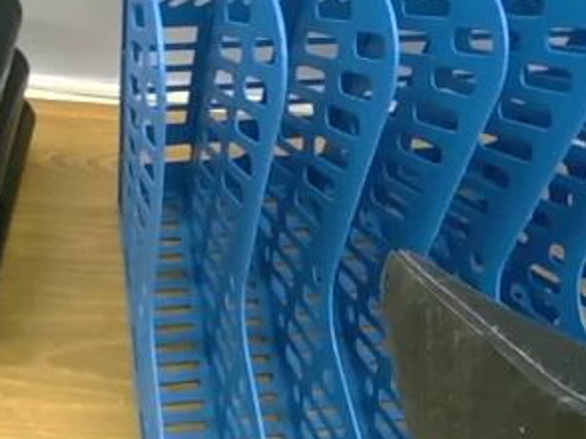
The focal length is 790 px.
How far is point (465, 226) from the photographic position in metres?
0.499

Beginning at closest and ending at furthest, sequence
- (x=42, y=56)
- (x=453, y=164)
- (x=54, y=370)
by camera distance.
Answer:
(x=453, y=164)
(x=54, y=370)
(x=42, y=56)

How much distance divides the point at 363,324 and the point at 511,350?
0.446m

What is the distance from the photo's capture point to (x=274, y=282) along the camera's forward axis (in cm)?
57.9

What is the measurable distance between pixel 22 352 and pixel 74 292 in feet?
0.192

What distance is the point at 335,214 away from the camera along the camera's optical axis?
0.433 metres

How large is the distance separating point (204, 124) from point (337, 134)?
0.120 meters

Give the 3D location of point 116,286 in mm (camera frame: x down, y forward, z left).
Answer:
(51, 586, 134)

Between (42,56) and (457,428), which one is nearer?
(457,428)

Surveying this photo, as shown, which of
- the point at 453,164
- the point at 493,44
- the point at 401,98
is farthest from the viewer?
the point at 401,98

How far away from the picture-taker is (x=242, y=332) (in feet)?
1.469

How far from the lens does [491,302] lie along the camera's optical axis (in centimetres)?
12.2

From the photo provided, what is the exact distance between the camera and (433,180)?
1.404ft

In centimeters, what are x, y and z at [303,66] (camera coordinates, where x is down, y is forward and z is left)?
(-9.1, 46.8, -0.6)

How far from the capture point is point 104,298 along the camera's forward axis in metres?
0.578

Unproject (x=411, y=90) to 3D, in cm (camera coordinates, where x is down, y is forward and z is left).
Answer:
(-7.2, 44.4, -6.5)

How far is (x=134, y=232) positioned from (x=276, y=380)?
0.505 ft

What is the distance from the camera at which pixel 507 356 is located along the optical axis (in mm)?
99

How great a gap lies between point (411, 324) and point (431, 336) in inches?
0.43

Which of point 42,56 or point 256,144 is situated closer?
point 256,144

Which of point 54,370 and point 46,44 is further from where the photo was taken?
point 46,44

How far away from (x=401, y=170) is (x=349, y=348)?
148 millimetres

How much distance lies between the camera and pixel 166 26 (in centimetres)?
46.2
